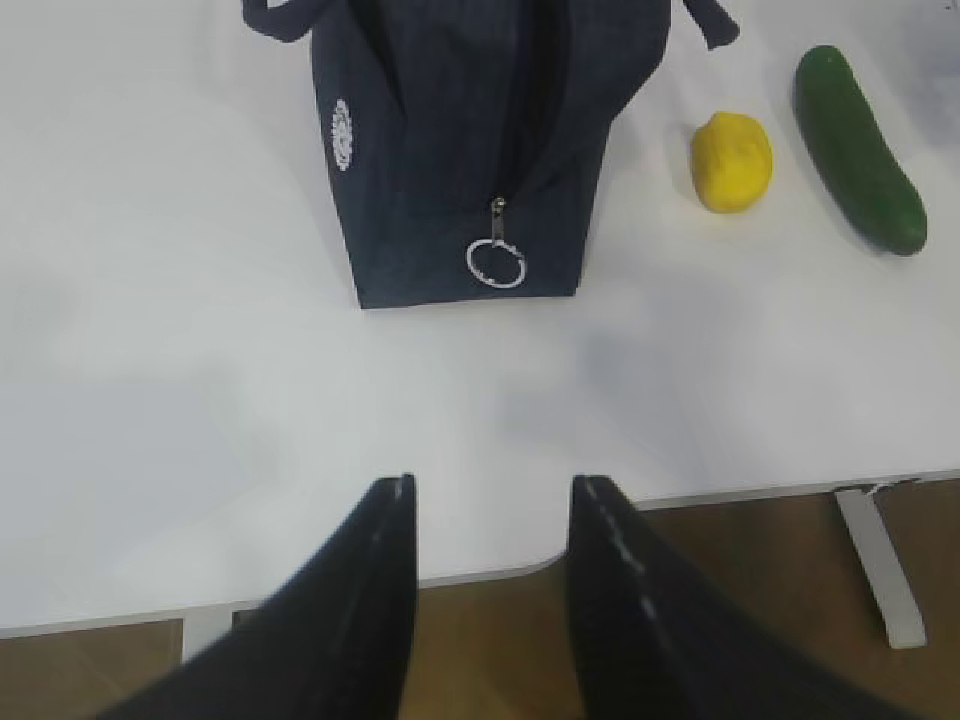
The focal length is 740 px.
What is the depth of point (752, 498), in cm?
38.8
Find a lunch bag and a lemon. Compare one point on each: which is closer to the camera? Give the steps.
Lunch bag: pixel (465, 144), depth ~ 31.2 cm
Lemon: pixel (731, 159), depth ~ 44.9 cm
Depths: 31.2 < 44.9
Closer: lunch bag
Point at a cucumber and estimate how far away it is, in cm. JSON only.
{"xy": [858, 147], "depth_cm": 45.5}
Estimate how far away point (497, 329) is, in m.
0.41
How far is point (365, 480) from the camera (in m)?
0.36
